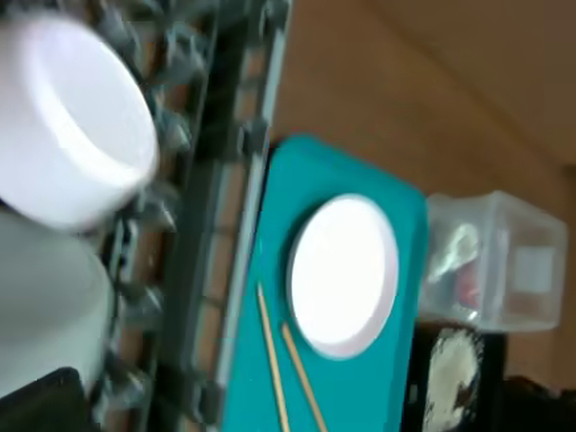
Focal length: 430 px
A person stands in front of the camera, facing it. Which of their hands, left or right, is nearer to the white cup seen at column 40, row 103? Return JSON.
=> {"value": "right"}
To grab the white cup, should the gripper head left or right in the camera's view? Return JSON.
=> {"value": "left"}
